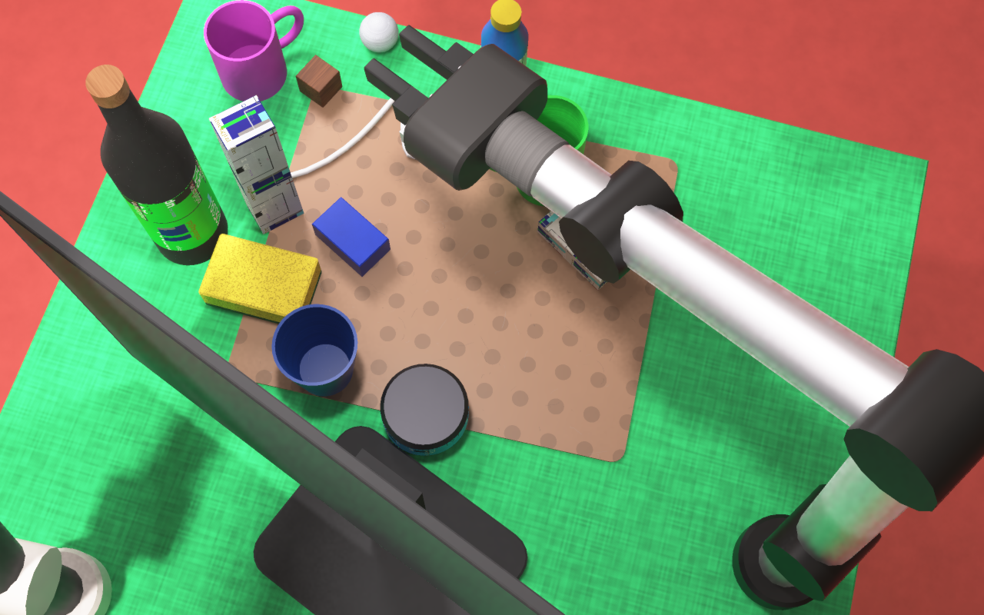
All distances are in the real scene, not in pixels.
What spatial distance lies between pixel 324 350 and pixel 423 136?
0.326 m

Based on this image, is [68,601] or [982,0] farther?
[982,0]

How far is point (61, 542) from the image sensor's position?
1088 mm

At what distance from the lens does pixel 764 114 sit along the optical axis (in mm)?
2175

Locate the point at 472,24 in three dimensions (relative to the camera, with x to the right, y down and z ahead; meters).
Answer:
(-0.038, -0.547, 2.230)

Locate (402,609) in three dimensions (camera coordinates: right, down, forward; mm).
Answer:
(-83, 279, 1063)

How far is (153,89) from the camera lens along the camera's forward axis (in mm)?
1252

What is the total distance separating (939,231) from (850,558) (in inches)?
52.50

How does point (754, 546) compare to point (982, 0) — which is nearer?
point (754, 546)

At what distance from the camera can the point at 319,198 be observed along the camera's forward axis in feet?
3.967

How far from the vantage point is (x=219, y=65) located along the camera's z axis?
1193mm

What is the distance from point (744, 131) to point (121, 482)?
739mm

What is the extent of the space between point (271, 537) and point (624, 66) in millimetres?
1389

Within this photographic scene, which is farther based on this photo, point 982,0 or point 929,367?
point 982,0

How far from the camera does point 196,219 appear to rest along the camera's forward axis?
3.620 ft

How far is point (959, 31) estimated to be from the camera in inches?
88.36

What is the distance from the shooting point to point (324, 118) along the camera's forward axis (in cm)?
124.1
